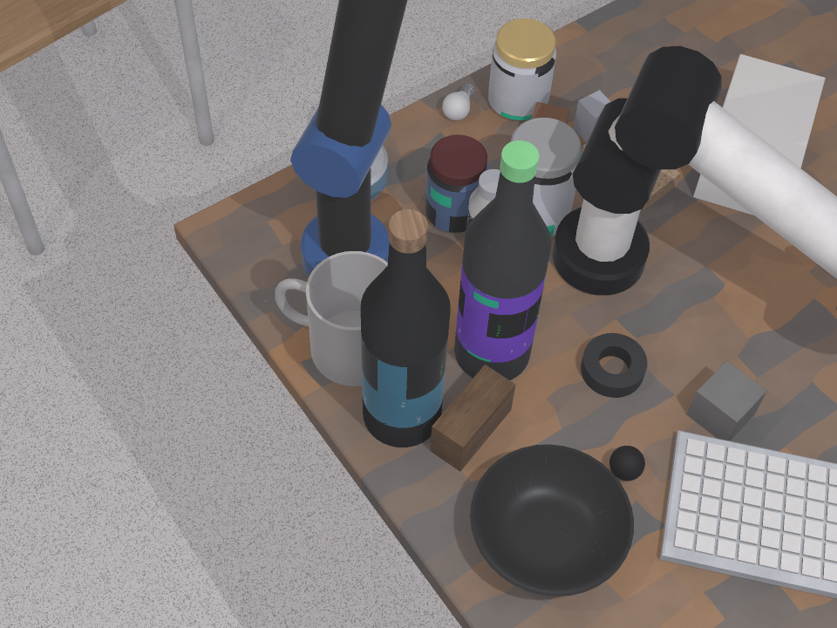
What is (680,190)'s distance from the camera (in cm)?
139.6

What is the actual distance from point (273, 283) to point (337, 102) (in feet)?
0.918

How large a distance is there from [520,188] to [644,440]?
321 millimetres

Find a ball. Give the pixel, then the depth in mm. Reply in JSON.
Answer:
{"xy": [627, 463], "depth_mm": 1180}

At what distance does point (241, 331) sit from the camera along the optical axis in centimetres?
219.5

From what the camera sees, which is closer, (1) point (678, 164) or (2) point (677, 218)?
(1) point (678, 164)

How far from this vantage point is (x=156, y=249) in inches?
89.96

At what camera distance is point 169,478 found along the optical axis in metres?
2.043

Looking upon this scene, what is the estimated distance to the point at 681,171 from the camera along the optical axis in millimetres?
1410

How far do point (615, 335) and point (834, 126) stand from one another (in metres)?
0.406

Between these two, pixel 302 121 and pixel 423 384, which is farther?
pixel 302 121

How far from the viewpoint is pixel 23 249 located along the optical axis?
2277mm

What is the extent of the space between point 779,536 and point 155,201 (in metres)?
1.489

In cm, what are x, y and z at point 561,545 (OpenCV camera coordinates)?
(12.9, 21.0, 116.3)

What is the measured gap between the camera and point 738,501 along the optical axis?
3.864 ft

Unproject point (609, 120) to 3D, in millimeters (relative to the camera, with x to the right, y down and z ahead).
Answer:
(176, -179, 1187)

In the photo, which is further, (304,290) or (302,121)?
(302,121)

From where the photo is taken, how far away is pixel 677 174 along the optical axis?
138.0 centimetres
